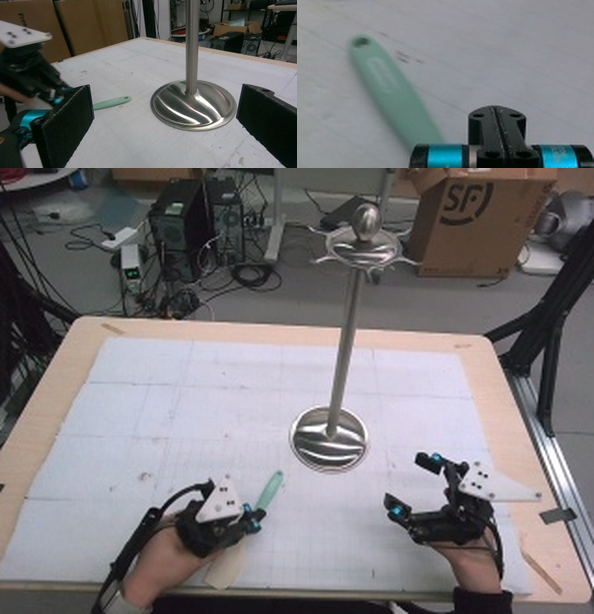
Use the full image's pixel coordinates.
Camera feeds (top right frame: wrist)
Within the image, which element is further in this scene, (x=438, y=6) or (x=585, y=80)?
(x=438, y=6)

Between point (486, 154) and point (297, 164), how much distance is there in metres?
0.092

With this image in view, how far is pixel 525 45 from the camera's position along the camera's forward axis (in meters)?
0.168

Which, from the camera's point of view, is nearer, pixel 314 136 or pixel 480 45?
pixel 314 136

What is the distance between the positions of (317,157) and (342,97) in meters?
0.031

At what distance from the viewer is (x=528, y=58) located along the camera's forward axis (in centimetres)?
16.2

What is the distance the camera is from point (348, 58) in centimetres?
16.8

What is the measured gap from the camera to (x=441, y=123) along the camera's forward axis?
14.0cm

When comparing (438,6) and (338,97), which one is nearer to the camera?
(338,97)

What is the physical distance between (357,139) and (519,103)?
7.5cm

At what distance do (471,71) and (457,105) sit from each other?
2.1 centimetres

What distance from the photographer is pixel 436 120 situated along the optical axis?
141 mm

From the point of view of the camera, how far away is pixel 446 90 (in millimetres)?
151

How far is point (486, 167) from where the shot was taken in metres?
0.074

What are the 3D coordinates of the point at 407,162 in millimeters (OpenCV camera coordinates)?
(-16, 33, 129)

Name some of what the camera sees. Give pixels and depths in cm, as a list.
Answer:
- handle [389, 87]: 15.2 cm

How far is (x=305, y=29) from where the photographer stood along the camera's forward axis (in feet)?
0.603

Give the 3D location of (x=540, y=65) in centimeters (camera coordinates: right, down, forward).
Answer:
(4.9, -0.9, 15.9)
